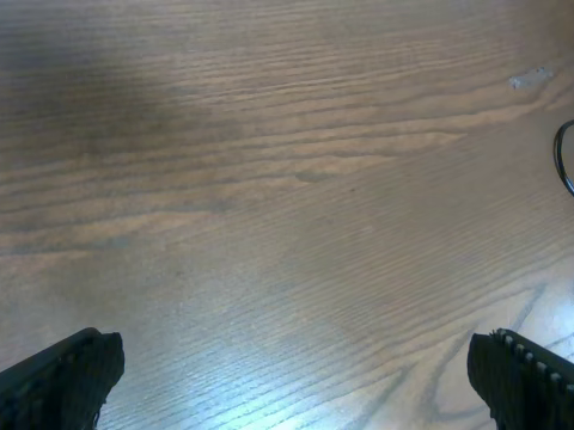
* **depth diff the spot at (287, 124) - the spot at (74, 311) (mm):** 80
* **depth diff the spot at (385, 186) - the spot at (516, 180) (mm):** -61
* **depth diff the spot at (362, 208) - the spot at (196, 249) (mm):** 56
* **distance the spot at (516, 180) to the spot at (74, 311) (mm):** 441
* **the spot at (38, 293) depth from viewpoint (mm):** 256
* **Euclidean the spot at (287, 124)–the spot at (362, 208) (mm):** 101
